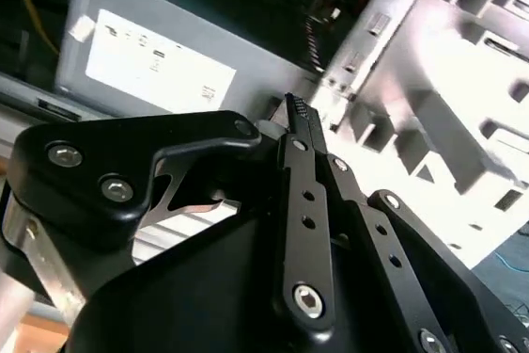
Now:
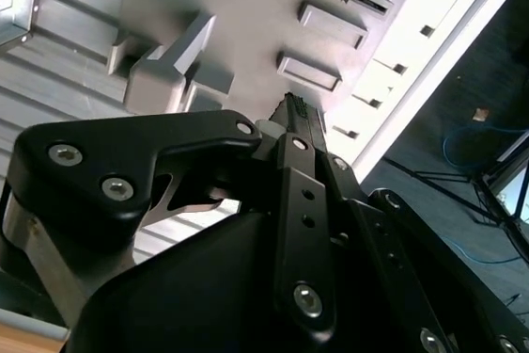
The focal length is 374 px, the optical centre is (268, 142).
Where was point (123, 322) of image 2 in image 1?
on the gripper
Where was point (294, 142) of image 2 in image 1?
moved
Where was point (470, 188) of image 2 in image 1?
hidden
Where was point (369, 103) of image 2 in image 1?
out of view
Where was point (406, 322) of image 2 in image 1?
on the gripper
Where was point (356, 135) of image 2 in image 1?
out of view
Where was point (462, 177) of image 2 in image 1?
hidden
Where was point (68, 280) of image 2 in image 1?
on the gripper
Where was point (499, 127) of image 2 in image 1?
out of view
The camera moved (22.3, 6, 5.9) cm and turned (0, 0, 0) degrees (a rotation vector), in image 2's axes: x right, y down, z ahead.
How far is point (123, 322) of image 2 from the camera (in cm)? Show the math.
In image 1: it moves with the camera, so can't triangulate
Estimated depth ≈ 5.5 cm
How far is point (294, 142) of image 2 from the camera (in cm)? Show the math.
In image 1: it moved, so can't triangulate
Estimated depth ≈ 12.5 cm
